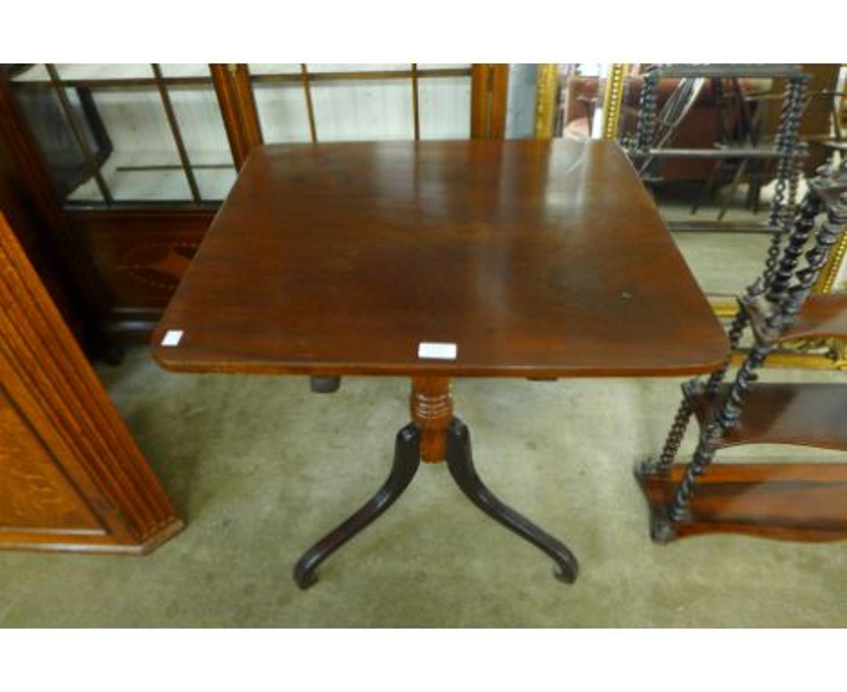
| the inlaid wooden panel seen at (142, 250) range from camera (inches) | 65.5 |
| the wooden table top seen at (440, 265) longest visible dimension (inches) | 27.8 |
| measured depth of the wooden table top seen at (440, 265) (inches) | 38.9 |
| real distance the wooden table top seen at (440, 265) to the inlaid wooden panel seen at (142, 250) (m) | 0.983 |
